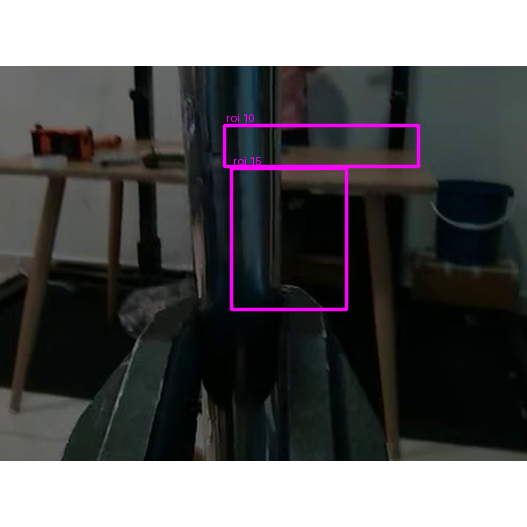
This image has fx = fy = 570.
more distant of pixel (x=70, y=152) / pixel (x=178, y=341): pixel (x=70, y=152)
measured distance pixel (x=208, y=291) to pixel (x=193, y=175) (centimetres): 2.0
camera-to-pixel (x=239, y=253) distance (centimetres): 9.5
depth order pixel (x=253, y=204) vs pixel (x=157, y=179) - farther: pixel (x=157, y=179)
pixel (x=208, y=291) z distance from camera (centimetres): 10.0
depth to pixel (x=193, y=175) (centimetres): 9.6
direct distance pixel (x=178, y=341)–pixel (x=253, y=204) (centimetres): 2.7
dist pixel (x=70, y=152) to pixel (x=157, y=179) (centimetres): 25.5
